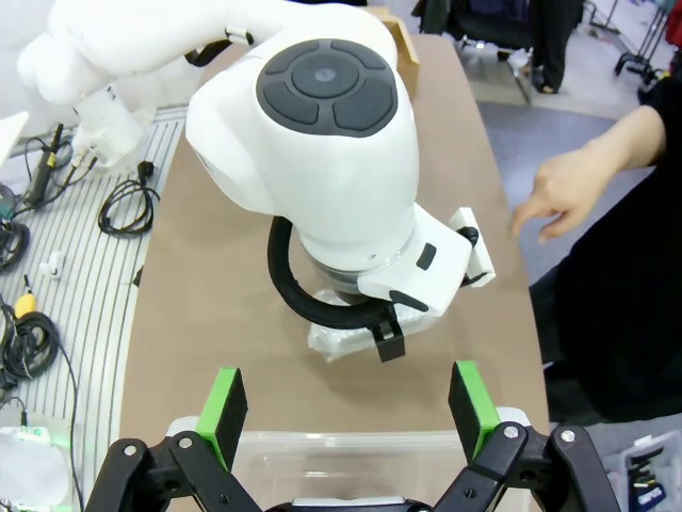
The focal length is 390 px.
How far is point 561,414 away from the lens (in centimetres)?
70.1

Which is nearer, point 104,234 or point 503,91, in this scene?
point 104,234

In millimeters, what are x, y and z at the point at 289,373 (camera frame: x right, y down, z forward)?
(-68, 143, 494)

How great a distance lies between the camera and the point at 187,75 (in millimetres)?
1790

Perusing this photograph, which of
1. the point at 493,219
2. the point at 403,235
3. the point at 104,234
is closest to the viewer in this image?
the point at 403,235

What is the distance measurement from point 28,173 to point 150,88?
1150 millimetres

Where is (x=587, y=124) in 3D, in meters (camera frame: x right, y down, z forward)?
(1.562, -0.886, 2.005)

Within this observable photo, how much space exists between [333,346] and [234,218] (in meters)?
0.282

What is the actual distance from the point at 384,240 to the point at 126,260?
0.683 metres

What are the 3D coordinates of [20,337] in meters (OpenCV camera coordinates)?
(-0.678, 0.155, 0.612)

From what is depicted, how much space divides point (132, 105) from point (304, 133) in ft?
7.299

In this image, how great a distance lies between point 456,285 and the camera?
0.280 metres

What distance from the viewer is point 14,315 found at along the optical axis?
655 millimetres

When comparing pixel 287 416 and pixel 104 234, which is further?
pixel 104 234

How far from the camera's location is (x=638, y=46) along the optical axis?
2520 millimetres

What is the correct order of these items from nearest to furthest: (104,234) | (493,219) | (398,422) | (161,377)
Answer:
(398,422), (161,377), (493,219), (104,234)

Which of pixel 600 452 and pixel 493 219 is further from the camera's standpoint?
pixel 600 452

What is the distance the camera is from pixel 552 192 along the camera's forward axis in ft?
1.395

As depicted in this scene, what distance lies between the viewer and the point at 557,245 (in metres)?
1.594

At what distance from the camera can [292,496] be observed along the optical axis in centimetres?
42.2

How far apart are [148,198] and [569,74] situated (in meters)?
2.860

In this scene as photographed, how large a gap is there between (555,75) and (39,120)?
3.210 meters

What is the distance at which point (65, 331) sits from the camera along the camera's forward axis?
2.175 feet
